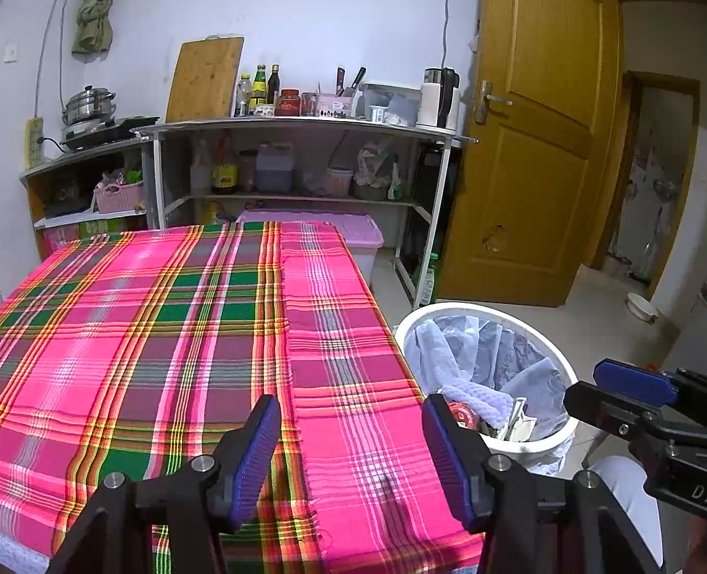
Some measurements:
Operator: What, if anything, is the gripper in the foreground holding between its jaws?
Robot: The gripper's jaws are open and holding nothing.
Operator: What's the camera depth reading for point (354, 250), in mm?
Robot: 1073 mm
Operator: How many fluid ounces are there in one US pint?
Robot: 16 fluid ounces
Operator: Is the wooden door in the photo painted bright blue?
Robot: No, it's brown.
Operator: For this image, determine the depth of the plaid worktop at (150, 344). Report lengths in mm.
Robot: 260 mm
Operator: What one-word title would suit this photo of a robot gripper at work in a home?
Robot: Housework
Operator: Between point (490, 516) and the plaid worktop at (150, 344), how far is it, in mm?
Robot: 308 mm
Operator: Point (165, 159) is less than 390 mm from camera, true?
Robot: no
